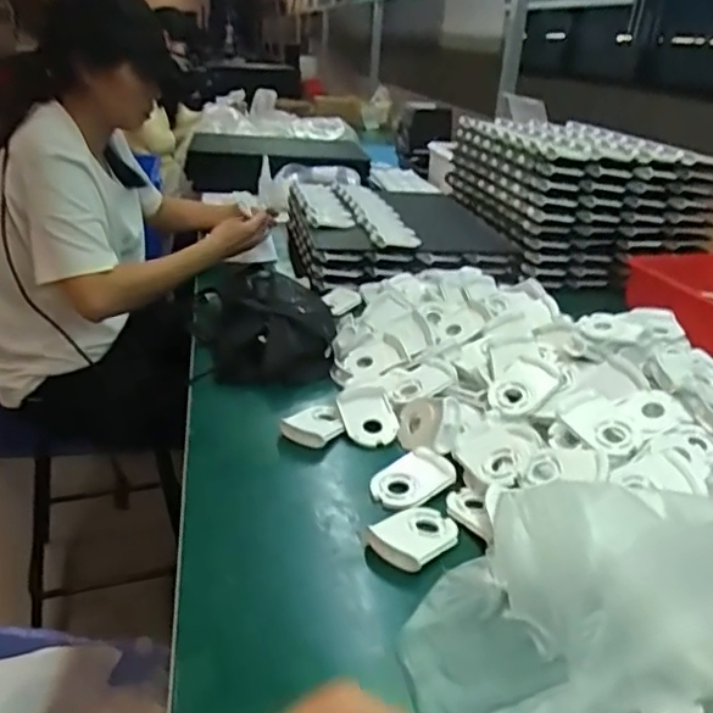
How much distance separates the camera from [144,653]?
1.20 metres

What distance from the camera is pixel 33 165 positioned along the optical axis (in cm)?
110.5

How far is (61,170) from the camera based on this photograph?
43.73 inches

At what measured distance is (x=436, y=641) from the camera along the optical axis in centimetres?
49.7

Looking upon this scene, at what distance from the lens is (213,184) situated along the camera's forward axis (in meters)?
1.90

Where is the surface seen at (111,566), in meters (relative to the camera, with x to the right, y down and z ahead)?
(-0.642, 0.550, 1.802)

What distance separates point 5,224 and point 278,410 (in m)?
0.62

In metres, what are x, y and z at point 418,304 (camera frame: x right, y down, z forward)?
(0.093, -0.078, 1.023)

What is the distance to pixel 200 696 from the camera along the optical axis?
1.465 ft

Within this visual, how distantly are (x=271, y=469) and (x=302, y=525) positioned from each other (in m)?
0.10

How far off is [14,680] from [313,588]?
2.829ft

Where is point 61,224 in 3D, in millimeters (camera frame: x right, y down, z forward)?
(-465, -207, 1083)

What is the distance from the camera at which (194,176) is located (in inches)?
74.77

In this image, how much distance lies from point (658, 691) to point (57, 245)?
3.325 feet

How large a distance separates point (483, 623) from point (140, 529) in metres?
1.52

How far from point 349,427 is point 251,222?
0.64 meters

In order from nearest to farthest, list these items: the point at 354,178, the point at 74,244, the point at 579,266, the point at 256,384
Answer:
the point at 256,384
the point at 74,244
the point at 579,266
the point at 354,178

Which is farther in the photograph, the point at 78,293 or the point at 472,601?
the point at 78,293

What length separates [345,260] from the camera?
1196mm

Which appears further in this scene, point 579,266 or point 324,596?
point 579,266

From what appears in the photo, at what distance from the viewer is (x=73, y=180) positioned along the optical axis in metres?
1.13

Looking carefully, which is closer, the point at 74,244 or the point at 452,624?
the point at 452,624

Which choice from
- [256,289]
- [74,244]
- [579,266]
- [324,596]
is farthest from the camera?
[579,266]
